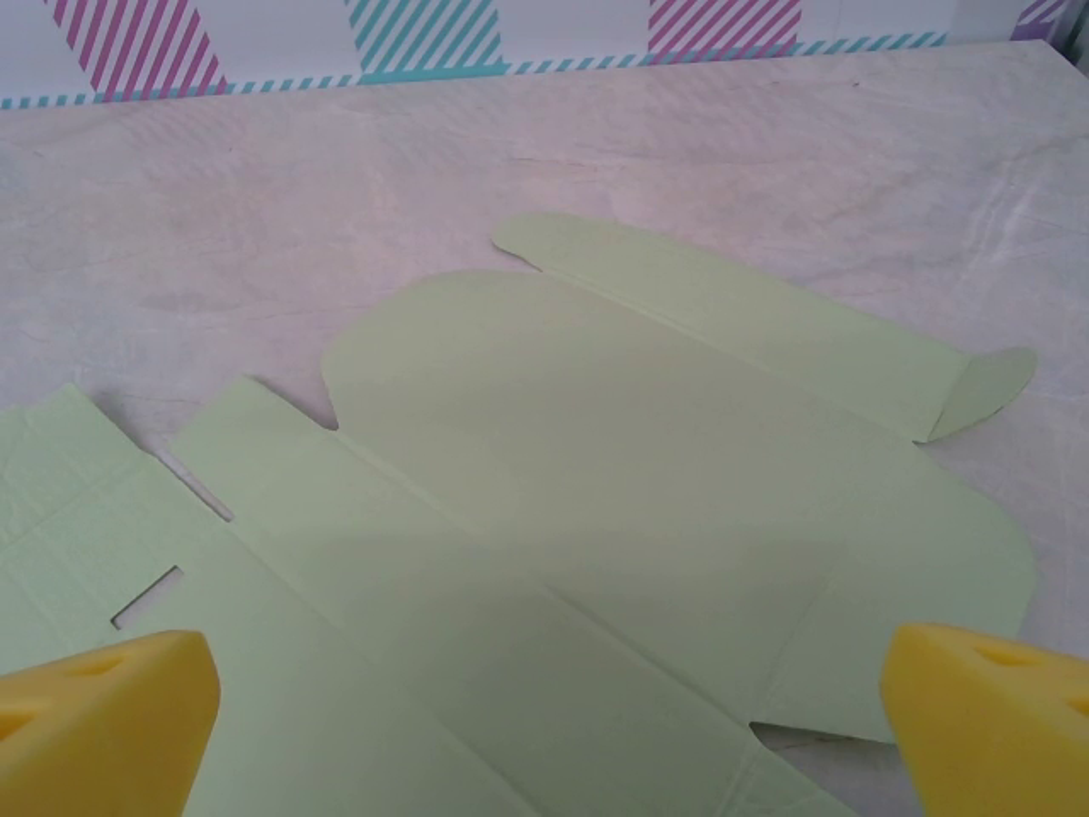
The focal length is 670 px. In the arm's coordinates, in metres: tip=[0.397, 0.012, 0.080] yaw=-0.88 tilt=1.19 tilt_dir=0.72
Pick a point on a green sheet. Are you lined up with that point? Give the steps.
Green sheet: at (606, 526)
Going straight down, the gripper lands at: (565, 784)
Offset right in the image ≈ 0.013 m
Offset up in the image ≈ 0.063 m
Image right, in the arm's axes = (cos(yaw), sin(yaw)) = (cos(-0.88), sin(-0.88)) = (0.637, -0.771)
Image up, in the arm's axes = (-sin(yaw), cos(yaw)) = (0.771, 0.637)
Move = offset right · image right + offset up · image up = 0.013 · (0.637, -0.771) + 0.063 · (0.771, 0.637) = (0.057, 0.030) m
Goal = tip + move = (0.397, 0.012) + (0.057, 0.030) = (0.454, 0.042) m
Length of the move = √(0.057² + 0.030²) = 0.064 m
Lined up (within 0.02 m)? 0.064 ≥ 0.02, so no
